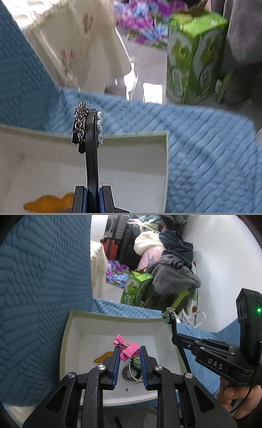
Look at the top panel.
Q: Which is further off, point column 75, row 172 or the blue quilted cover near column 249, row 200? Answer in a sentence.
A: Between point column 75, row 172 and the blue quilted cover near column 249, row 200, the more distant from the lens is point column 75, row 172.
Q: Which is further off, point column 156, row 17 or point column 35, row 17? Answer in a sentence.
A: Between point column 156, row 17 and point column 35, row 17, the more distant from the lens is point column 156, row 17.
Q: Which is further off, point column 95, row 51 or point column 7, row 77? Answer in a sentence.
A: Between point column 95, row 51 and point column 7, row 77, the more distant from the lens is point column 95, row 51.
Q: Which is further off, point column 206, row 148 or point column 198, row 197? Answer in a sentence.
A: Between point column 206, row 148 and point column 198, row 197, the more distant from the lens is point column 206, row 148.
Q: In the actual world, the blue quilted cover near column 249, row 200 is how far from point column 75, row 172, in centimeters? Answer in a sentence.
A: Measured point to point, the blue quilted cover near column 249, row 200 and point column 75, row 172 are 25 cm apart.
